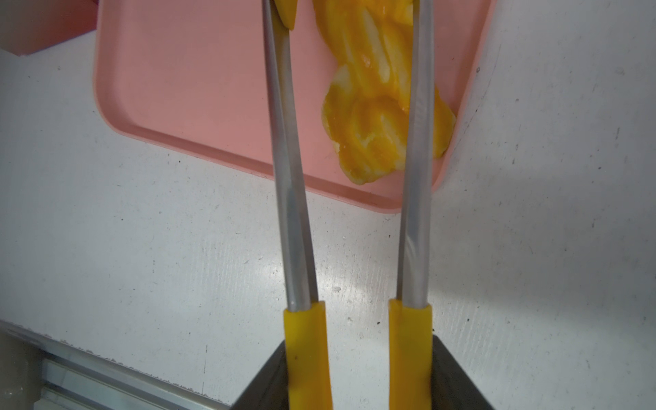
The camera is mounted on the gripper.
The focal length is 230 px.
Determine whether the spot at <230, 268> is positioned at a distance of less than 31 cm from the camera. Yes
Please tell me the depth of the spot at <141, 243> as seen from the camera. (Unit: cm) Approximately 19.1 cm
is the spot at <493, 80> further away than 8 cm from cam Yes
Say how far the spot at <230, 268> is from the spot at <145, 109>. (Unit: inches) Approximately 5.2 in
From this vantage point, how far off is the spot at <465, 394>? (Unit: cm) Approximately 6.5 cm
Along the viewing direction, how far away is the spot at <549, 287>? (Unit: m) Approximately 0.142 m
